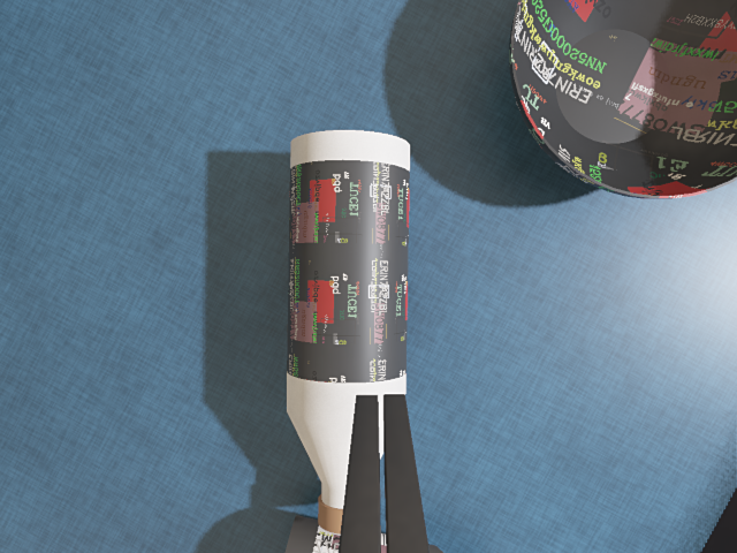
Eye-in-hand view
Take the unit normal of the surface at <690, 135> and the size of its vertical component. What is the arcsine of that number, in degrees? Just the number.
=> 48
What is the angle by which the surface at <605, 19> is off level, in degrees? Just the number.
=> 37
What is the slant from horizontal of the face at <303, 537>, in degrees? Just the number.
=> 64
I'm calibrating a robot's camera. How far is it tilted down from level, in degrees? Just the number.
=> 89
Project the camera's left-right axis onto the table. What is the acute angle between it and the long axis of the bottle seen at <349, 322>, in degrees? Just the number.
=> 89
